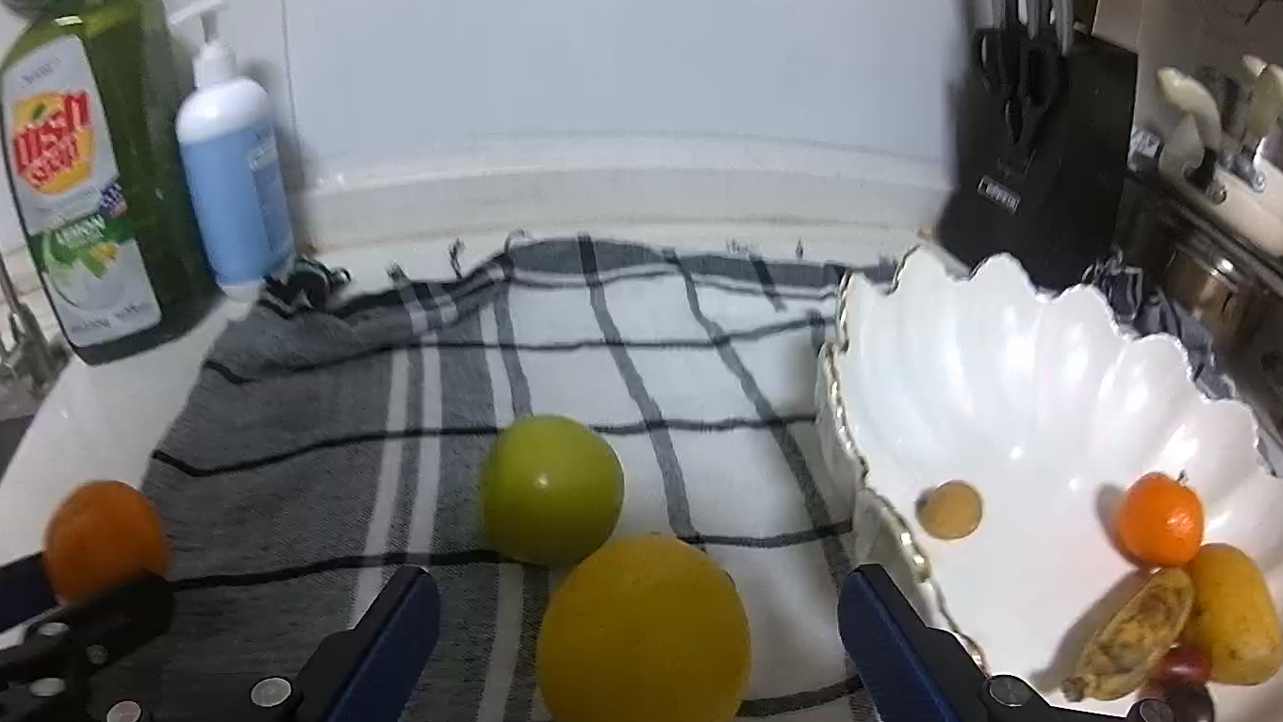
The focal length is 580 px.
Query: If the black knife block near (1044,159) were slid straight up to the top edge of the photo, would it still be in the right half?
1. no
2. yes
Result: 2. yes
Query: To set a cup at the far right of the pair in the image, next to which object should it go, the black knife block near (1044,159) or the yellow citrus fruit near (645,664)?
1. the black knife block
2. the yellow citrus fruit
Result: 1. the black knife block
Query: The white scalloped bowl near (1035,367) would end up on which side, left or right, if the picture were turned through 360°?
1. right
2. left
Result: 1. right
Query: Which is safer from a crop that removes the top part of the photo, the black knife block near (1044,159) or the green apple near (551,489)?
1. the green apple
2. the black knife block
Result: 1. the green apple
